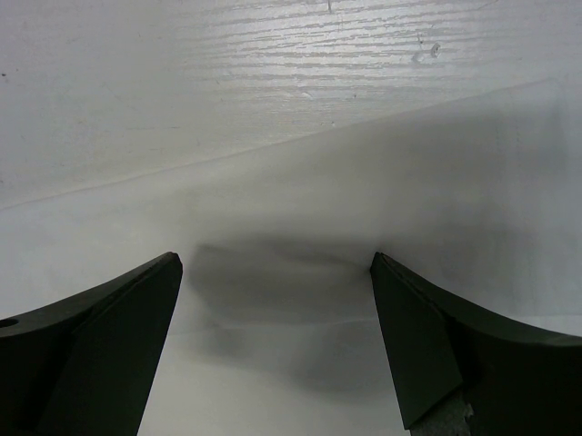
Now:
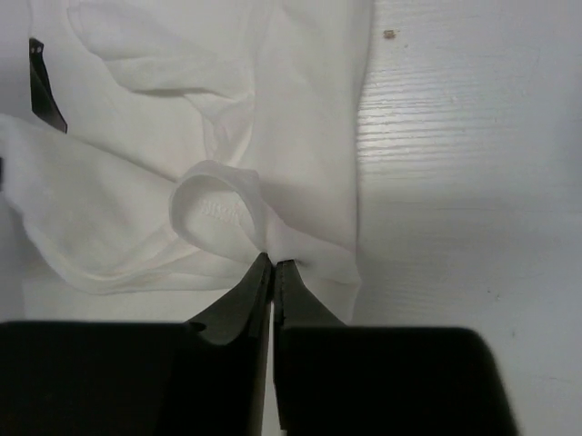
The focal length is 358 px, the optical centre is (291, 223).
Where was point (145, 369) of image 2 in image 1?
on the gripper
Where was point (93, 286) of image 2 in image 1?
out of view
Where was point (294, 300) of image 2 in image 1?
on the gripper
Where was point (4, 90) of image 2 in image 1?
out of view
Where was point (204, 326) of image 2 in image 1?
on the gripper
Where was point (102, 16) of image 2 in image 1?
out of view
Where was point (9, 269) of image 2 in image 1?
out of view
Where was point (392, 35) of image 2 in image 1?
out of view
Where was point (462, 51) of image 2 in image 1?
out of view
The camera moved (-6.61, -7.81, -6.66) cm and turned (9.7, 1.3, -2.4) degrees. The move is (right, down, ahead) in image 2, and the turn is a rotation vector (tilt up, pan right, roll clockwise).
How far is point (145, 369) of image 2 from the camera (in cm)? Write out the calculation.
Same point in image 1: it moves with the camera, so can't triangulate
Depth ≈ 3.1 cm
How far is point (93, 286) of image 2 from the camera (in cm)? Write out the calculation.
Same point in image 1: out of view, so can't triangulate
Depth ≈ 21.6 cm
